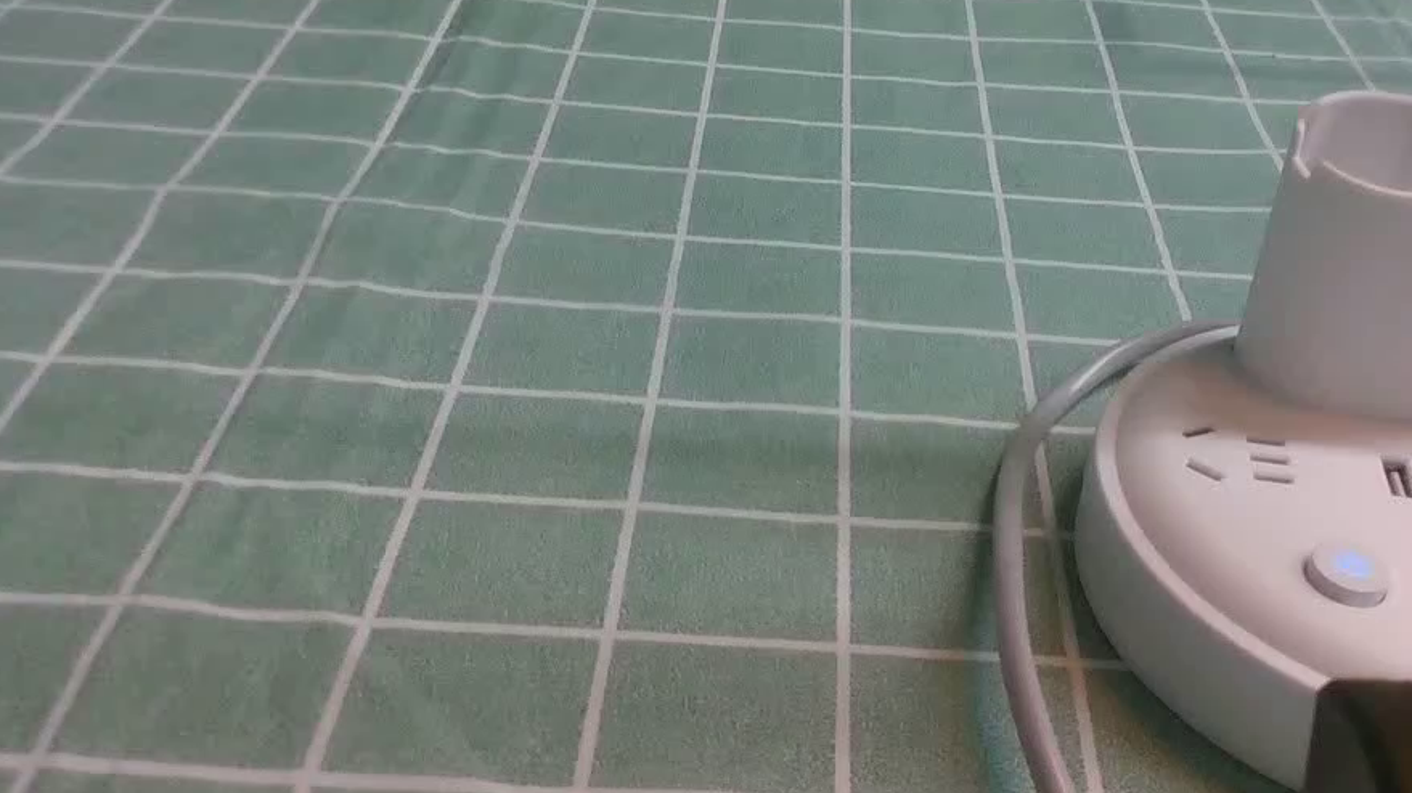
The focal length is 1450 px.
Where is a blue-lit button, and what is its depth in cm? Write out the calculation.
Location: (1343, 572)
Endpoints: (1307, 561), (1386, 587)
Span in pixels = sqrt((1386 - 1307)**2 + (587 - 561)**2) = 83 px
Real span ~ 1.6 cm
Depth = focal length * real span / span in pixels = 1450 * 1.6 / 83 = 28.0 cm
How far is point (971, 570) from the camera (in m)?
0.331
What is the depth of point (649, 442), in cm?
36.3
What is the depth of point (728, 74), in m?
0.540
